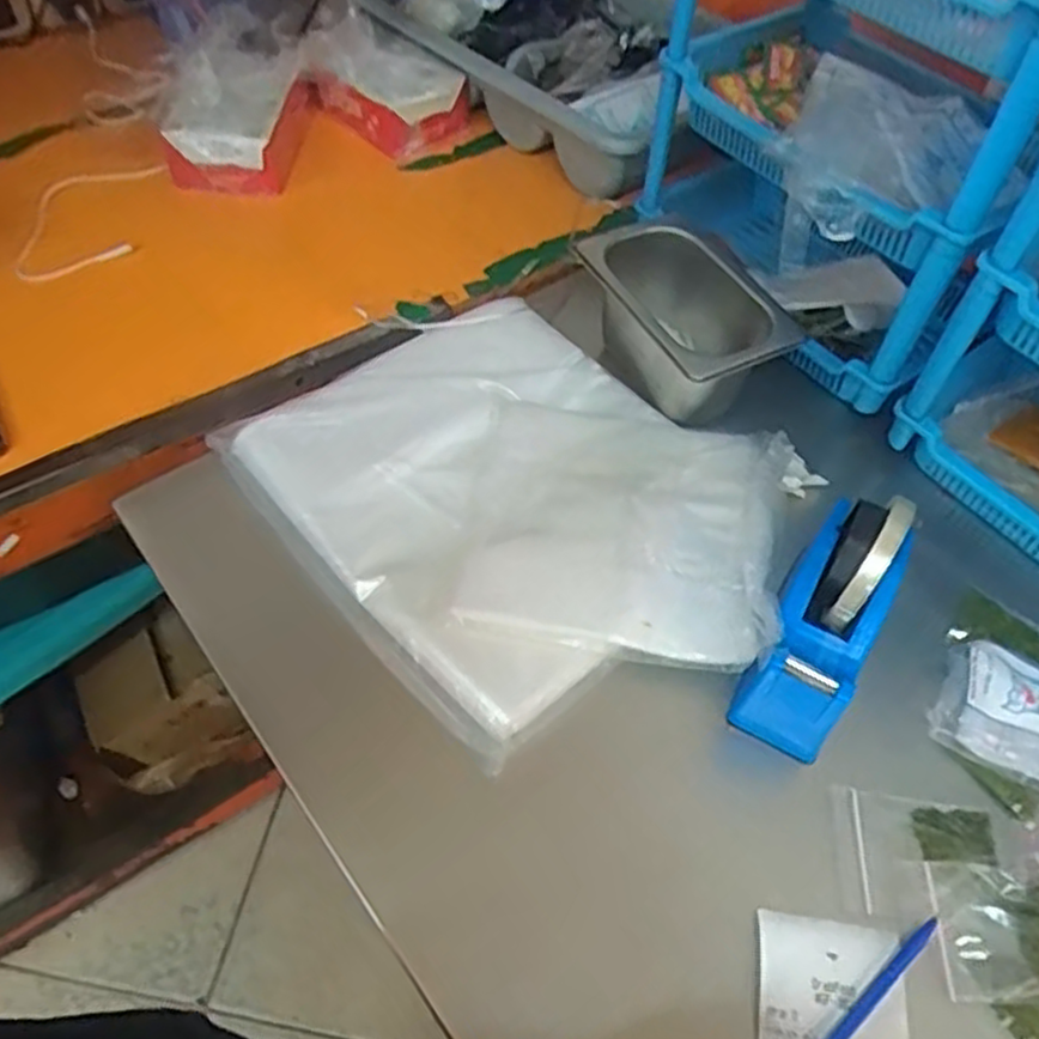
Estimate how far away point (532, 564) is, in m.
0.58
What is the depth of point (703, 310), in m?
0.63
